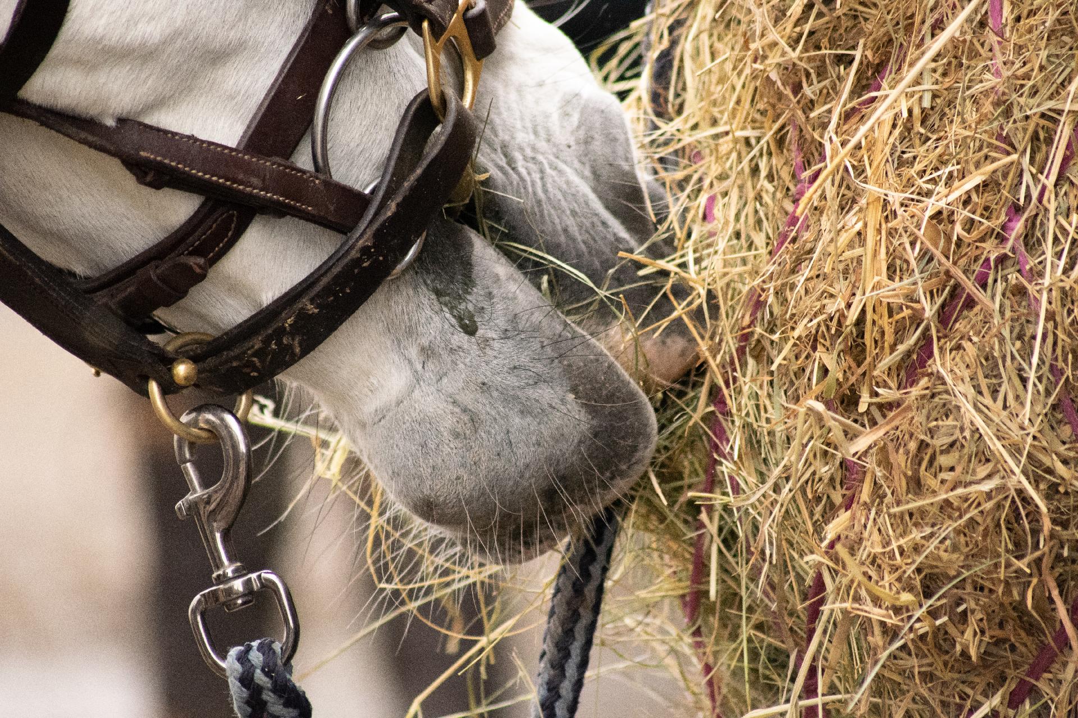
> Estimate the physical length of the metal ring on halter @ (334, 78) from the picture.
64 mm.
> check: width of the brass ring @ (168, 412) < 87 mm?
Yes.
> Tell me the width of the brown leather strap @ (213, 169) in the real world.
19 mm.
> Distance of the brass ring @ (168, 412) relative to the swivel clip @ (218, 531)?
49 mm.
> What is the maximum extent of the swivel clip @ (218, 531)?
104 mm.
